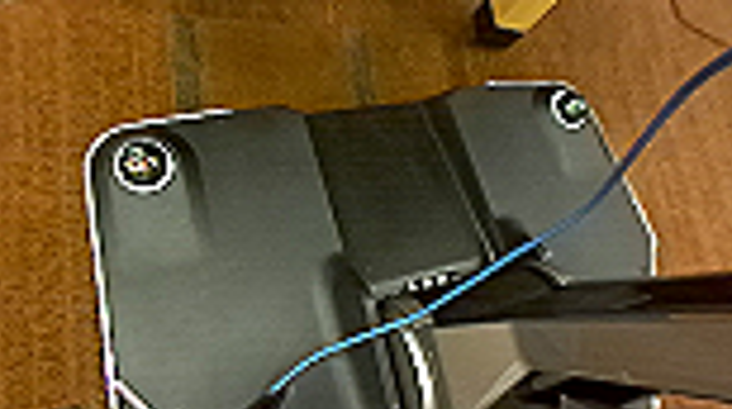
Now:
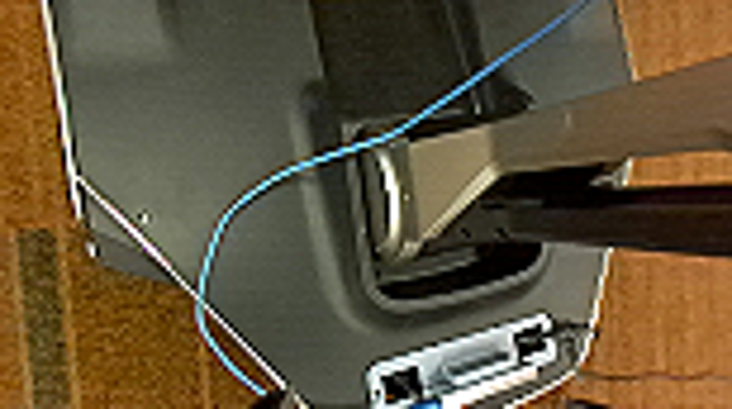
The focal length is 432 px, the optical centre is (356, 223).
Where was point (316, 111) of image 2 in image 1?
[338, 281]
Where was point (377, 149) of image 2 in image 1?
[404, 330]
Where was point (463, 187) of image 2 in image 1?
[494, 380]
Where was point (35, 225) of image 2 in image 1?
[68, 402]
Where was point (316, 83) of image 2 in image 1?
[337, 255]
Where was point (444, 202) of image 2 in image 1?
[478, 391]
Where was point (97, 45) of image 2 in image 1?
[137, 252]
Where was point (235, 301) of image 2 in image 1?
out of view
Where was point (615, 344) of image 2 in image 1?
out of view
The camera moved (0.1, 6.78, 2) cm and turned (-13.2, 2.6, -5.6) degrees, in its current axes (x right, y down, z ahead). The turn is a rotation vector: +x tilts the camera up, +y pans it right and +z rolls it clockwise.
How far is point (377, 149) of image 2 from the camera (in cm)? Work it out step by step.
Same point in image 1: (404, 330)
Lens distortion: small
Corrected for the turn = (404, 330) rotated by (13.2, -2.6, 5.6) degrees = (378, 231)
Parallax in y = 231 − 149 = 82 px
Pixels from centre = 231 − 223 = 8 px
Depth = (focal length × move down − pixels from centre × move ahead) / parallax = (432 × 6.78 − 8 × 2) / 82 = (2928.96 − 16) / 82 = 2912.96 / 82 = 35.5 cm
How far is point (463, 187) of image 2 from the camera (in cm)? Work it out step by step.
Same point in image 1: (494, 380)
Lens distortion: small
Corrected for the turn = (494, 380) rotated by (13.2, -2.6, 5.6) degrees = (455, 284)
Parallax in y = 284 − 187 = 97 px
Pixels from centre = 284 − 223 = 61 px
Depth = (focal length × move down − pixels from centre × move ahead) / parallax = (432 × 6.78 − 61 × 2) / 97 = (2928.96 − 122) / 97 = 2806.96 / 97 = 28.9 cm
